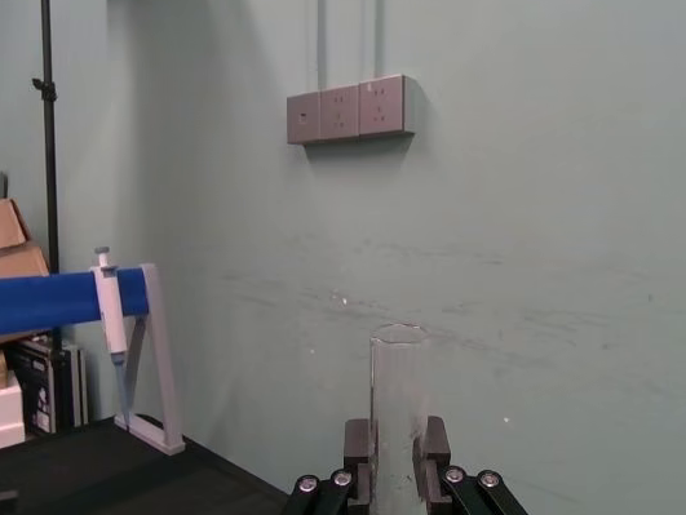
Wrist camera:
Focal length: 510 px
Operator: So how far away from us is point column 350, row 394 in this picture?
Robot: Approx. 0.947 meters
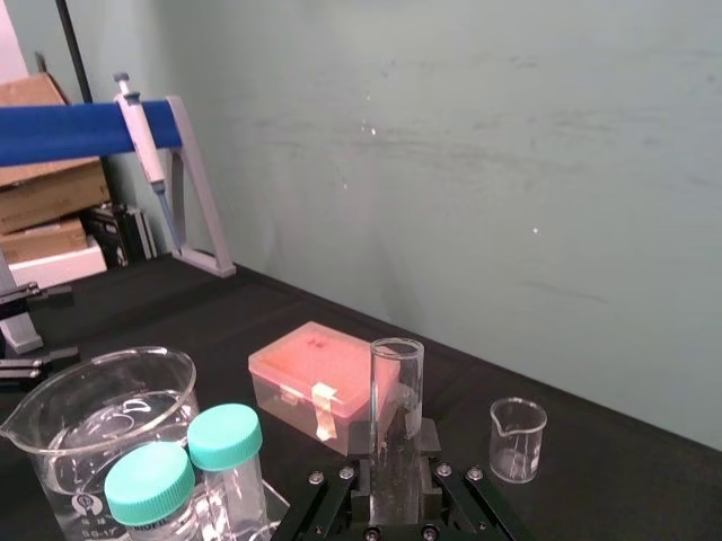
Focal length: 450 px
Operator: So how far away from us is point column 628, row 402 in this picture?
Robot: Approx. 0.670 meters
